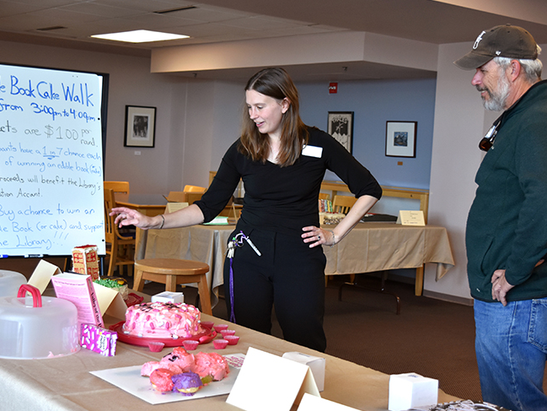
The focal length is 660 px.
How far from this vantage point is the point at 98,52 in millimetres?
9527

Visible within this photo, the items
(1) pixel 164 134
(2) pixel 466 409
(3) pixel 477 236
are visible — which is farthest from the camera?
(1) pixel 164 134

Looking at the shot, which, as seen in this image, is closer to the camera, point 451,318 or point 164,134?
point 451,318

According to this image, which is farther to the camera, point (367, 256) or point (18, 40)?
point (18, 40)

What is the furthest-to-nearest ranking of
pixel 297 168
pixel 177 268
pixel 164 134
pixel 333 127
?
pixel 164 134
pixel 333 127
pixel 177 268
pixel 297 168

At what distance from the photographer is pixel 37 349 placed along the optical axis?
1.49 meters

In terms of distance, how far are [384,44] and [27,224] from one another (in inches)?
184

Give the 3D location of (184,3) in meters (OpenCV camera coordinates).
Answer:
(-0.75, -1.68, 5.55)

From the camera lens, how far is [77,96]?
8.16 feet

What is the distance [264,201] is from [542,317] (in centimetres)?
97

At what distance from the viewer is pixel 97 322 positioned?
1.66 meters

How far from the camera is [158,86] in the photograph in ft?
33.2

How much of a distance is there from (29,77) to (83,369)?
136 centimetres

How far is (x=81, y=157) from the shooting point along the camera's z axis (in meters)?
2.49

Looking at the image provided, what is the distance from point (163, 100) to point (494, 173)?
8.79 meters

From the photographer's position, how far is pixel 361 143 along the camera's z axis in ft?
26.6

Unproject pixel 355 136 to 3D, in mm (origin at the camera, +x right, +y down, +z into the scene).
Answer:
(1015, -858, 8198)

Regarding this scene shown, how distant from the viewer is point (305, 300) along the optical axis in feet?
7.26

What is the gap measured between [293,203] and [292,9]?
10.3 ft

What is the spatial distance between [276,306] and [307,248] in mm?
226

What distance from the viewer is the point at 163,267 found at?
353 cm

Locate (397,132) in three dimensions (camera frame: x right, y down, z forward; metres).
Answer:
(1.45, -0.85, 7.70)

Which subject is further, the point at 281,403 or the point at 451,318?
the point at 451,318
